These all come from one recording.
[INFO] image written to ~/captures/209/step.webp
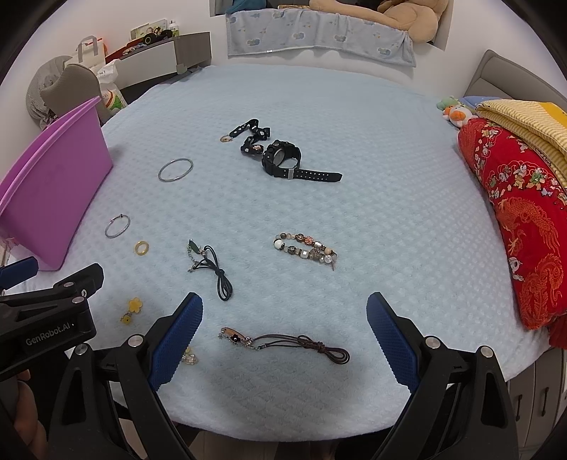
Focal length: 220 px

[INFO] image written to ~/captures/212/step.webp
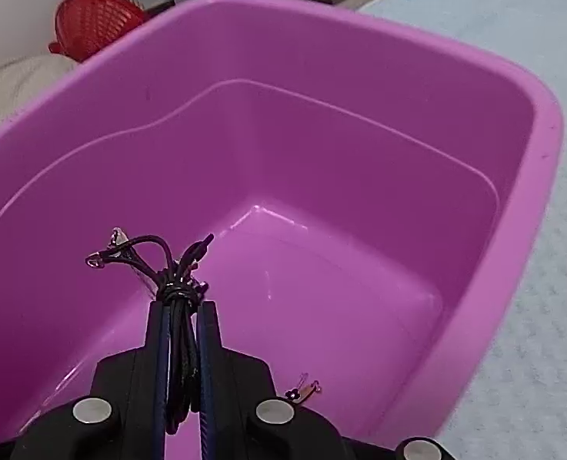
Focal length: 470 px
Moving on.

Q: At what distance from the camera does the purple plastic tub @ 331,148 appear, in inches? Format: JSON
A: {"estimate_in": 12.7}
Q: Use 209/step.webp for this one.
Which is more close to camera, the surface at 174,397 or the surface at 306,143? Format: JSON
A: {"estimate": "surface at 174,397"}
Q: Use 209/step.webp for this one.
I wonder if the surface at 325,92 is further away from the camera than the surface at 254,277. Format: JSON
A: {"estimate": true}
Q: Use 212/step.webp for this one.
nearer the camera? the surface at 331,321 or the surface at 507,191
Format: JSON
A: {"estimate": "surface at 507,191"}
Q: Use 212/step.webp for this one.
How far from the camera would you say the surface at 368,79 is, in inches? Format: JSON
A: {"estimate_in": 10.5}
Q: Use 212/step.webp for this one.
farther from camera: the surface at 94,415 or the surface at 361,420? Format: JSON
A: {"estimate": "surface at 361,420"}
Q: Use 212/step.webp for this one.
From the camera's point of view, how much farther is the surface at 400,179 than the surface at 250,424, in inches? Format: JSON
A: {"estimate_in": 8.7}
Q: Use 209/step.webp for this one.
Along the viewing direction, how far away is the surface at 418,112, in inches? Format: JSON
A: {"estimate_in": 26.5}
